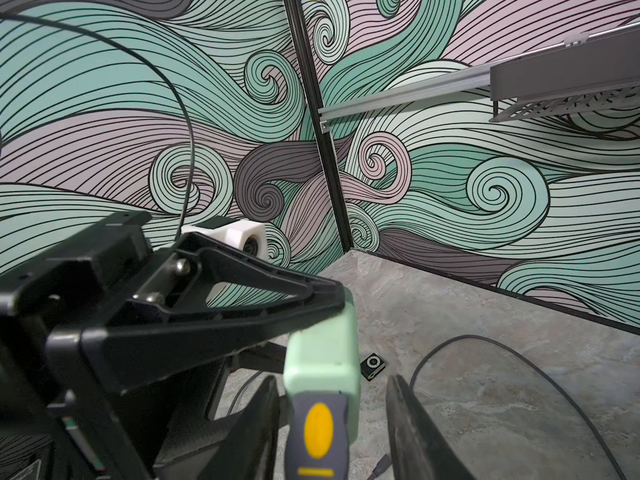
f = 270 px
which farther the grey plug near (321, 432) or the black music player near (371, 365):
The black music player.
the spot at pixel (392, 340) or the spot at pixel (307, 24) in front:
The spot at pixel (392, 340).
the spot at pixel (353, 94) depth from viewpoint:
64.1 cm.
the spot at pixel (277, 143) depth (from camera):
69.0 cm.
